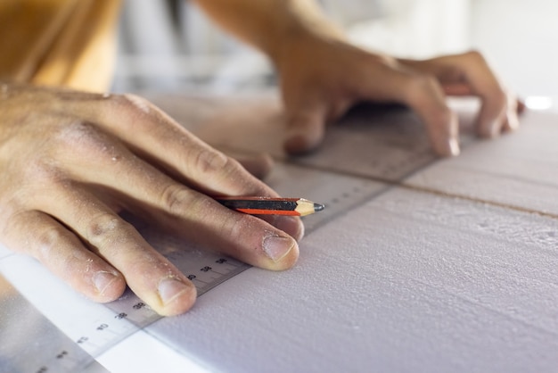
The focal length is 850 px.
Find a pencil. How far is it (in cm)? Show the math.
Location: (271, 205)
Edges: (217, 200), (323, 208)
Apparent span = √((323 − 217)² + (208 − 200)²) = 106 px
Real span ≈ 4.6 cm
Distance = focal length × real span / apparent span = 850 × 4.6 / 106 = 36.9 cm
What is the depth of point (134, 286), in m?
0.340
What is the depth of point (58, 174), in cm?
38.8
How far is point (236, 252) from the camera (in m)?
0.366
